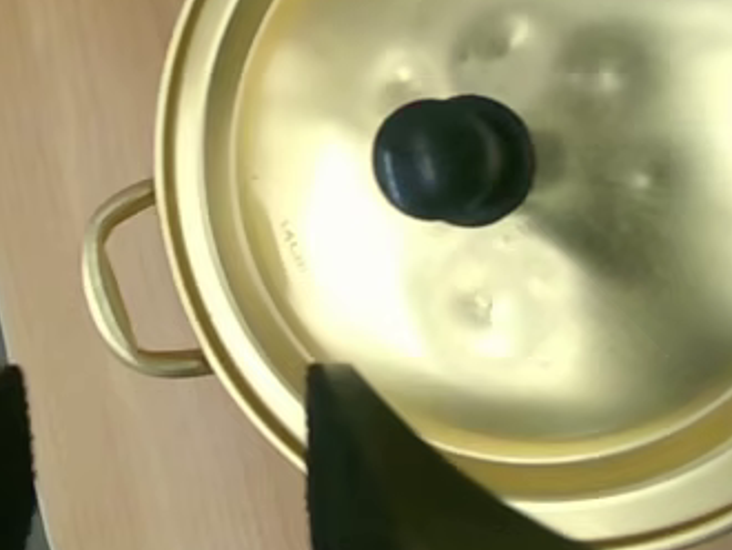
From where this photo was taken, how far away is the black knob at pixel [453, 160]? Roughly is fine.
It's about 6 inches away.
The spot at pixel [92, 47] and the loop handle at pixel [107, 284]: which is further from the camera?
The spot at pixel [92, 47], it's more distant.
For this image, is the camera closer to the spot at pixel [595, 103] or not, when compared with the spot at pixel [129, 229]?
yes
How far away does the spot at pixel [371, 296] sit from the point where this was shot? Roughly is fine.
Estimated at 8 inches.
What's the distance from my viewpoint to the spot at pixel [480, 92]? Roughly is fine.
Approximately 8 inches.
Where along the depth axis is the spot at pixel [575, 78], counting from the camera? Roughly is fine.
Roughly 7 inches.
